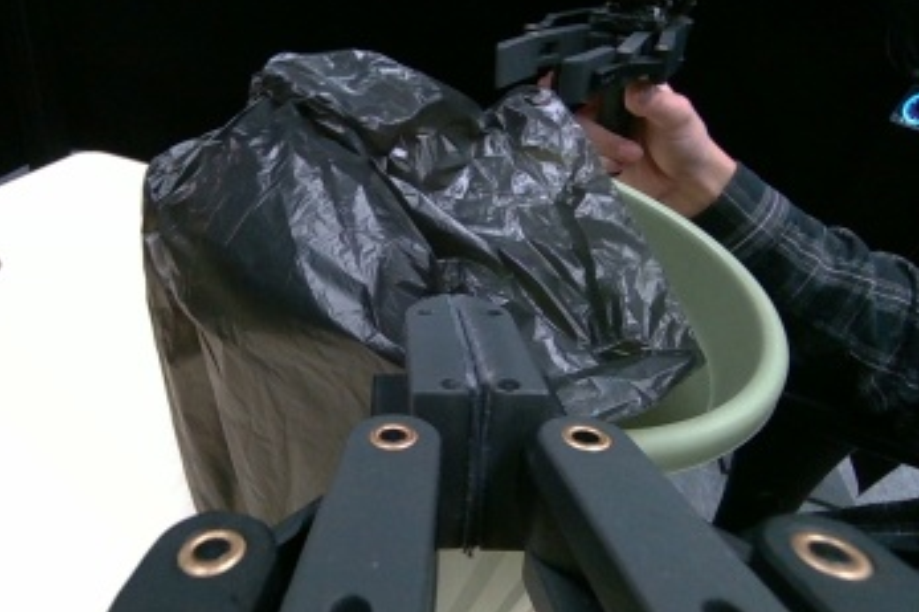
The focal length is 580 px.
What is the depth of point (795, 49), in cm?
105.6
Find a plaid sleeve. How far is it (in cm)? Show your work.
Position in the image: (872, 311)
Endpoints: (812, 366), (870, 253)
Span in pixels = √((870 − 812)² + (366 − 253)²) = 127 px
True span ≈ 9.7 cm
Depth = focal length × true span ÷ span in pixels = 580 × 9.7 ÷ 127 = 44.3 cm
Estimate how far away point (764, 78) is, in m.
1.10
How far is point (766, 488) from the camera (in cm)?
54.2
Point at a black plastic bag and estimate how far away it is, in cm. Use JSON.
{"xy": [372, 194], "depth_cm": 17.0}
